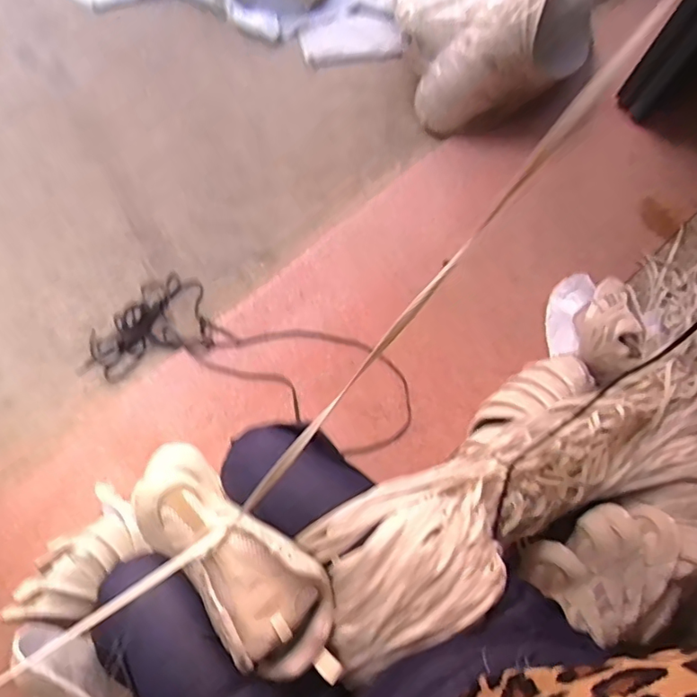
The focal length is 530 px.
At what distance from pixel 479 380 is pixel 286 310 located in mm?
402

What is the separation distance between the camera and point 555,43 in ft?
4.124

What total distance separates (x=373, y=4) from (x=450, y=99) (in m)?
0.420

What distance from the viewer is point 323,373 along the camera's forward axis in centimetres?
100.8

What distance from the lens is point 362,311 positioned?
1089mm

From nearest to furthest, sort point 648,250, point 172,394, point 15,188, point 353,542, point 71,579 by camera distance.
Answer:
point 353,542, point 71,579, point 172,394, point 15,188, point 648,250

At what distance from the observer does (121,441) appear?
2.965 ft

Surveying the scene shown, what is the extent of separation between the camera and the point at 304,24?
1.462m

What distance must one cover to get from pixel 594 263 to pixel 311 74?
2.623 ft

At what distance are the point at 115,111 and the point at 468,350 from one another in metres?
0.926

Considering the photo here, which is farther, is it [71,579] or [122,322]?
[122,322]

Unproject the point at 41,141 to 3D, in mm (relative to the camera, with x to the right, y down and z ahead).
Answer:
(-676, -451, 1160)

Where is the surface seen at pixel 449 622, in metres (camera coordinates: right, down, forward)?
(0.086, 0.235, 0.444)

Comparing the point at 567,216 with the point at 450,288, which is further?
the point at 567,216

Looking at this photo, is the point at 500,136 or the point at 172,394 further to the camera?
the point at 500,136

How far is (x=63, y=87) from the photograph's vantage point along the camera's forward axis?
1218 mm

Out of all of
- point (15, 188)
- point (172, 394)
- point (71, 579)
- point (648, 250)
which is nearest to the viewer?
point (71, 579)

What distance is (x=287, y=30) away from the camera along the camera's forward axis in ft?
4.537

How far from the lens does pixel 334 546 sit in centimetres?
47.0

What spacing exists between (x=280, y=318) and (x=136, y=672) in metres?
0.698

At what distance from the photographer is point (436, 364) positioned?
1048 millimetres

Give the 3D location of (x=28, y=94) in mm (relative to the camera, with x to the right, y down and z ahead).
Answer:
(-738, -578, 1220)

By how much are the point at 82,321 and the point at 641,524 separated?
1036mm
